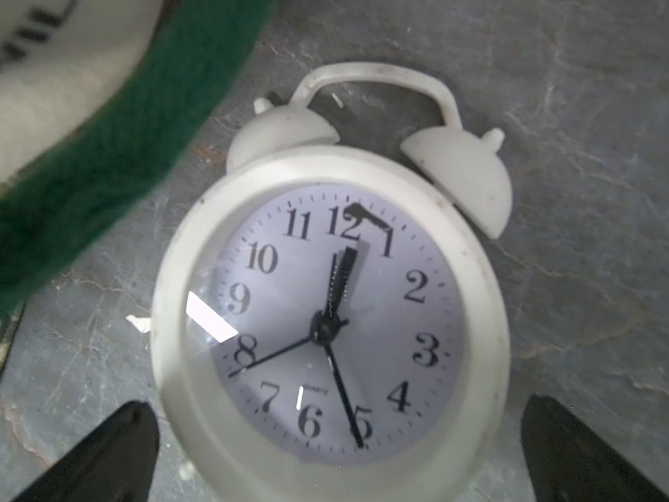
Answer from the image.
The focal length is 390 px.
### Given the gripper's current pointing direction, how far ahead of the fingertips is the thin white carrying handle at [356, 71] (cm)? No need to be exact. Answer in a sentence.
Along the tool axis, the thin white carrying handle at [356, 71] sits beyond the tool tip by 7cm.

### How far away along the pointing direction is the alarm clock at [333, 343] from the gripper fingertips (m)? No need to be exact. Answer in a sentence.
Measured along the approach axis, the fingertips are short of the alarm clock at [333, 343] by 0.01m.

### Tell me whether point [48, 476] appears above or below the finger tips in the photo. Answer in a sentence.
Point [48, 476] appears below the finger tips in the photo.

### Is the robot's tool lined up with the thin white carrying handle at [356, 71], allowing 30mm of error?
No.

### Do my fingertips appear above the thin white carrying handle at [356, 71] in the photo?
No.

